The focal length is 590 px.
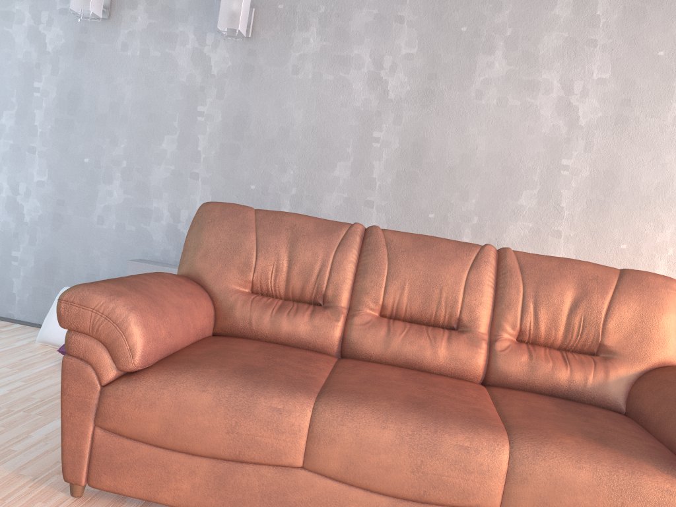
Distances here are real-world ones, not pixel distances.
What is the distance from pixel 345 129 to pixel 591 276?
1.63 meters

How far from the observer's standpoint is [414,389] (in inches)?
75.7

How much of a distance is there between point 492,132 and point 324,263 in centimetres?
146

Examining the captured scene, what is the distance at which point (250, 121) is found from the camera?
3422 millimetres

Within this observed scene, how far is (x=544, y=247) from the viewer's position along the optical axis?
128 inches

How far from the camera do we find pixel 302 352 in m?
2.19

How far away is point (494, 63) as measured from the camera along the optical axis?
10.6ft

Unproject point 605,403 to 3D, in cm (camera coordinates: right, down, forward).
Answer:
(98, 55, 214)

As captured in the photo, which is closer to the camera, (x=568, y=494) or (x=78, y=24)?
(x=568, y=494)

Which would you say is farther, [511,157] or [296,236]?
[511,157]

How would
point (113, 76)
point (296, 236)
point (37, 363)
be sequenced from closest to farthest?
1. point (296, 236)
2. point (37, 363)
3. point (113, 76)

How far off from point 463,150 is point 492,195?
299 millimetres

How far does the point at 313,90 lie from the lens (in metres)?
3.37

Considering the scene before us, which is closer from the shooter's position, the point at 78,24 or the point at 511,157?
the point at 511,157

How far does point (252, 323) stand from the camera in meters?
2.27

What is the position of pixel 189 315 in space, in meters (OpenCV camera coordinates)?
(-0.53, 0.22, 2.10)

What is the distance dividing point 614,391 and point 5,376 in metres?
2.61

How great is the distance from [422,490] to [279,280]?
105cm

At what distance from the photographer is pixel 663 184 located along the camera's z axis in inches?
124

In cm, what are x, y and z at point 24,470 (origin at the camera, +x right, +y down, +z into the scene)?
(-102, 70, 190)

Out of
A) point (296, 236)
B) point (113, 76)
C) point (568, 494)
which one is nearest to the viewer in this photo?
point (568, 494)

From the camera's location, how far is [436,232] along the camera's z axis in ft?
10.9

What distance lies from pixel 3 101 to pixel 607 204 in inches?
142
